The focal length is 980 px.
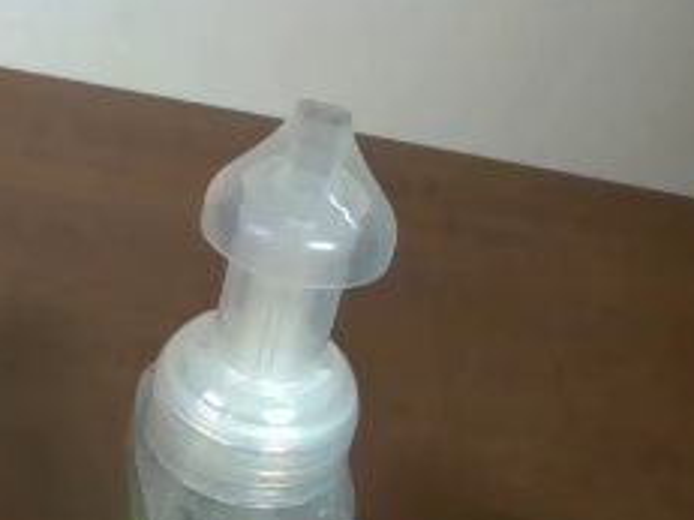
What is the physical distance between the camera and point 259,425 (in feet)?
0.57

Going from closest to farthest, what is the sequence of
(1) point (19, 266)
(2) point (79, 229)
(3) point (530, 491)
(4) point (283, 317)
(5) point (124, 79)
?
(4) point (283, 317) → (3) point (530, 491) → (1) point (19, 266) → (2) point (79, 229) → (5) point (124, 79)

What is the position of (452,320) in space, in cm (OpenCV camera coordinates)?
(4.7, 2.8, 47.4)

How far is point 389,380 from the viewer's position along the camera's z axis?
0.42 m

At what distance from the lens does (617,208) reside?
629 mm

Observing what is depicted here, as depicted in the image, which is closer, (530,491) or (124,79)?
(530,491)

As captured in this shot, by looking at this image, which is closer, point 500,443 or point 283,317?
point 283,317

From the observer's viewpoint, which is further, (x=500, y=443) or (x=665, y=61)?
(x=665, y=61)

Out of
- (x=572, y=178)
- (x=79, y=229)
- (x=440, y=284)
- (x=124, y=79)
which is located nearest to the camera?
(x=79, y=229)

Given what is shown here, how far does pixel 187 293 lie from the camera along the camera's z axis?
0.44 meters

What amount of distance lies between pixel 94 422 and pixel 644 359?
0.27 meters

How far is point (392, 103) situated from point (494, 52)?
69 mm

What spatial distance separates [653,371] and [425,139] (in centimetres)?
22.8

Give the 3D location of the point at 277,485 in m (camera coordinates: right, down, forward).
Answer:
(-0.013, 0.040, 0.175)

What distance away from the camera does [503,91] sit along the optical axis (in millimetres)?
628

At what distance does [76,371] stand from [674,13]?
0.42 m

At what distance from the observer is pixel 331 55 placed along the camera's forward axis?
0.61 metres

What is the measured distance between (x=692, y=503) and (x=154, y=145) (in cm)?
32.8

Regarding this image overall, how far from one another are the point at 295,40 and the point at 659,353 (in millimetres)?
276

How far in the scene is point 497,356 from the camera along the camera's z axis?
17.93 inches

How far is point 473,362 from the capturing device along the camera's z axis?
0.45 meters

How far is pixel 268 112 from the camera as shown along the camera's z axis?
24.64 inches

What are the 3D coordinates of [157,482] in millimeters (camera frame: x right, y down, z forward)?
(-35, 41, 179)
